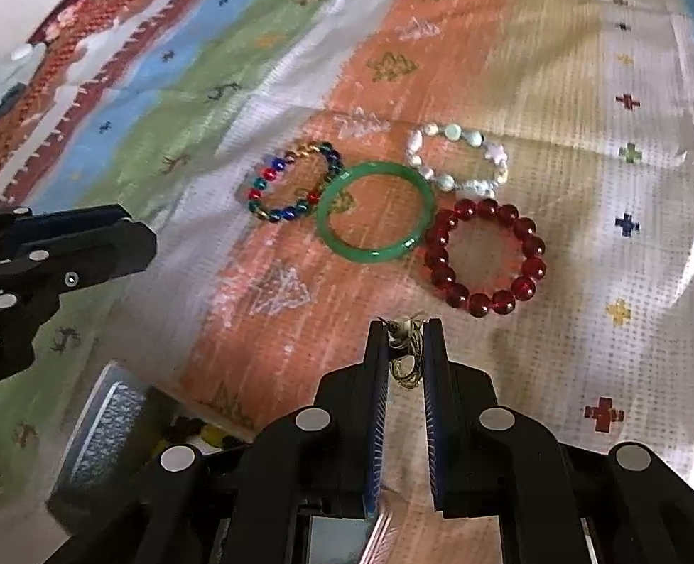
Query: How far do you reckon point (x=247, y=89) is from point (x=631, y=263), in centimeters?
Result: 32.4 centimeters
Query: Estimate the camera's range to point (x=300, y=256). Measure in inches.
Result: 10.4 inches
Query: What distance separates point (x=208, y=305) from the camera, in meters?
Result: 0.260 meters
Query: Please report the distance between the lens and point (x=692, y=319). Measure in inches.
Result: 7.2 inches
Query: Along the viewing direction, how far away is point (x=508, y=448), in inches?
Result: 2.7 inches
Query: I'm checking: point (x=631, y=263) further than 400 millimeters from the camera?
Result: nope
